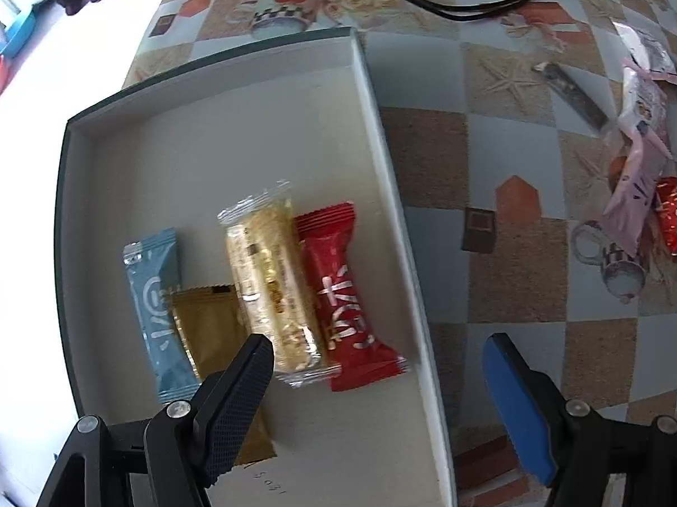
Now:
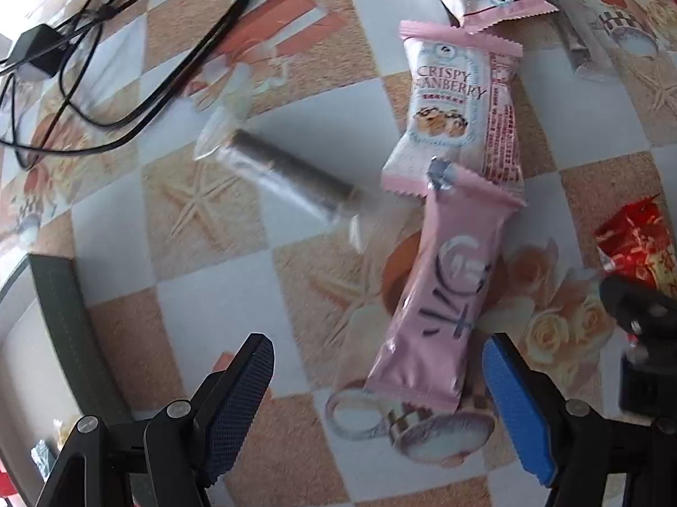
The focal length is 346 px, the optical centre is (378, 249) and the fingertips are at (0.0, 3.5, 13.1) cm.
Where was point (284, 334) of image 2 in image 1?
[558, 177]
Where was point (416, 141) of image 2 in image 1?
[634, 112]
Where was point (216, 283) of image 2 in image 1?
[518, 131]
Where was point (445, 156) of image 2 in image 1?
[644, 125]
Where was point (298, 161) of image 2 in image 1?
[585, 94]
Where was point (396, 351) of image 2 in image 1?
[619, 203]
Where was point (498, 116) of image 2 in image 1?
[661, 120]
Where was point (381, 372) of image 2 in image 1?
[609, 214]
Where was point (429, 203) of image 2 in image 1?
[635, 140]
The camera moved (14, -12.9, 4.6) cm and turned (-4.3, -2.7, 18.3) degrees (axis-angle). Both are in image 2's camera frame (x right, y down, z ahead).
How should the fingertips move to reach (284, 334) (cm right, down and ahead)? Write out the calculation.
Same point in image 1: (558, 177)
Lens distortion: too large to triangulate
Depth ~ 13.8 cm
Right of the camera ~ -4.0 cm
Down from the camera ~ 3.6 cm
Offset = (right, down, depth) - fingertips = (-4.0, 3.6, 13.8) - (0.0, 3.5, 13.1) = (-4.0, 0.1, 0.7) cm
Between the fingers? maybe
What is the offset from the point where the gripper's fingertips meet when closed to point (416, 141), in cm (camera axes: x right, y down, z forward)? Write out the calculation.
Same point in image 1: (634, 112)
Lens distortion: too large to triangulate
Depth ~ 12.5 cm
Right of the camera ~ 1.4 cm
Down from the camera ~ -4.1 cm
Offset = (right, down, depth) - fingertips = (1.4, -4.1, 12.5) - (0.0, 3.5, 13.1) = (1.4, -7.6, -0.6) cm
Between the fingers? no
